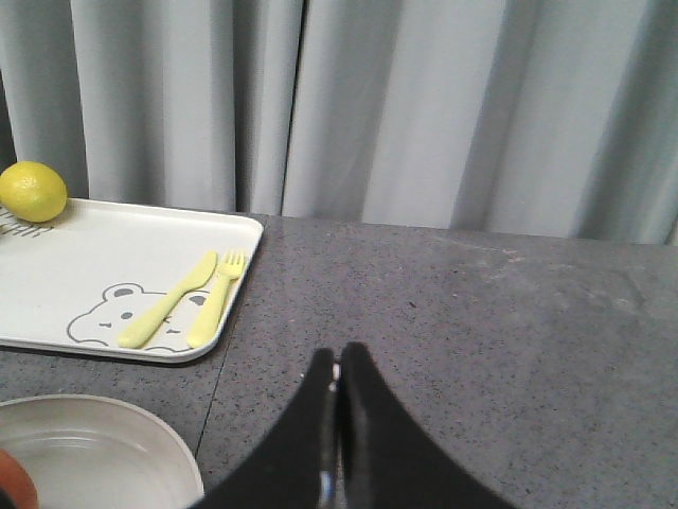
Prompt: Find out if the spot at pixel [525, 485] is farther than 100mm from the camera
(Y/N)
Response: Y

Prompt: distance camera the spot at pixel [162, 395]
A rough figure will do.
Response: 387mm

Prompt: Given the spot at pixel [278, 284] and the spot at pixel [552, 115], return the one farther from the camera.
Response: the spot at pixel [552, 115]

Prompt: which of the spot at pixel [424, 191] and the spot at pixel [502, 445] does the camera see from farther away
Response: the spot at pixel [424, 191]

Prompt: What's the 3D distance the spot at pixel [162, 395] to the spot at pixel [502, 445]? A rough figure will do.
Response: 248mm

